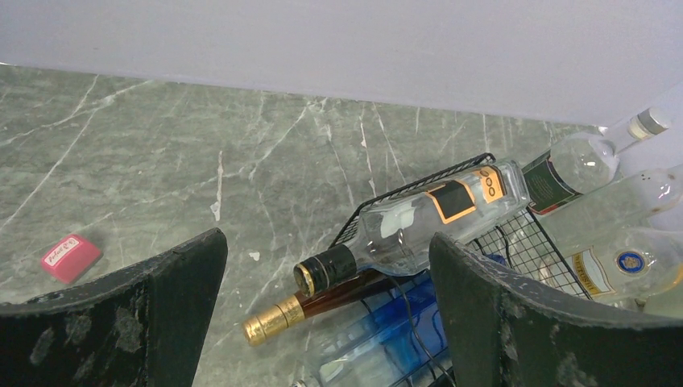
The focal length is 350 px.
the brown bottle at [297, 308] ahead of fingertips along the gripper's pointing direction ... 5.9 centimeters
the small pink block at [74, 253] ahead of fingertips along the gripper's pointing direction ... 8.5 centimeters
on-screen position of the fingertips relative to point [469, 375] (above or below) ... Above
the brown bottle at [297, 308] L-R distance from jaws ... Left: 4.0 centimeters
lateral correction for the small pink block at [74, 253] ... Left
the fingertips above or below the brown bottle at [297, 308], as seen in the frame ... Above
